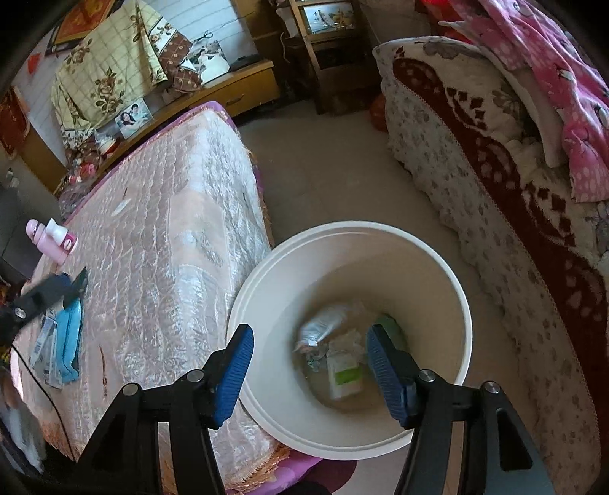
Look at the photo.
**Question:** Estimate how far from the lens the green-and-white packet at (344, 375) is. (in centimetres)
**Answer:** ~33.8 centimetres

**Question:** Which lies at the greater depth: the bed at (168, 244) or the sofa at (494, 183)?
**Answer:** the sofa

**Question:** What's the length of the vector from pixel (452, 245) to pixel (250, 387) in centimetres?
**Answer:** ~65.5 centimetres

**Question:** How far is the white bin at (445, 270) from me, looking through this camera in centimetres?
**Answer:** ~22.2 centimetres

**Question:** Determine the distance from the small scrap at (122, 208) to the white bin at (445, 270). (in centimetres)
**Answer:** ~53.4 centimetres

**Question:** I'm trying to figure out if the small scrap at (122, 208) or pixel (257, 277) is closer to the camera. Which?
**Answer:** pixel (257, 277)

